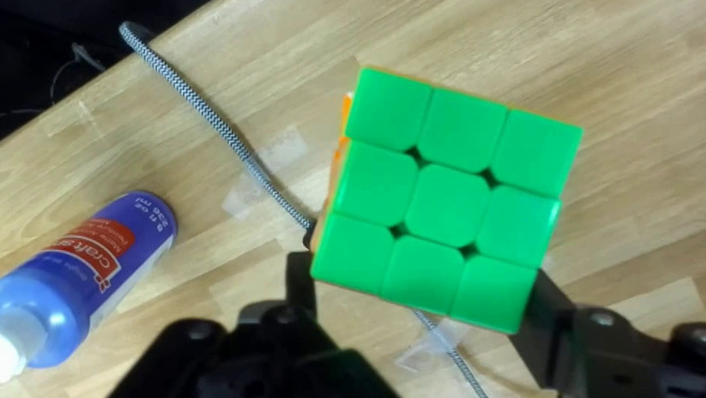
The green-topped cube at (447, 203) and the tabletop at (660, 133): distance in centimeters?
25.4
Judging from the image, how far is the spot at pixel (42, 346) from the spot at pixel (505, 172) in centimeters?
22.0
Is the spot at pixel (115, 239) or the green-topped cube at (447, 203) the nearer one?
green-topped cube at (447, 203)
